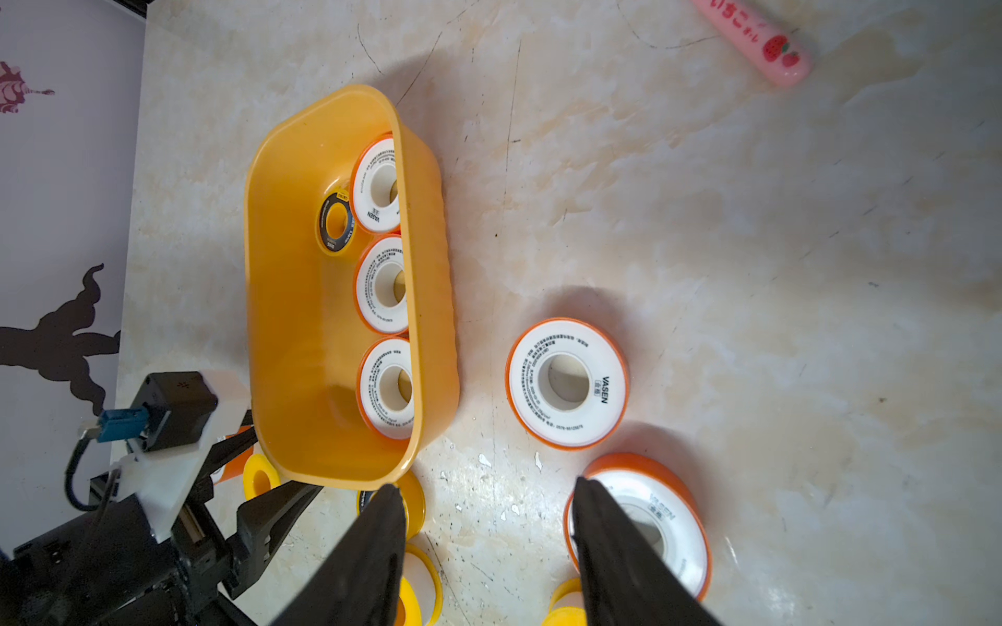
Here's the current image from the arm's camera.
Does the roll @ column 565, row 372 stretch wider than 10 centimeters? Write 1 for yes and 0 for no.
0
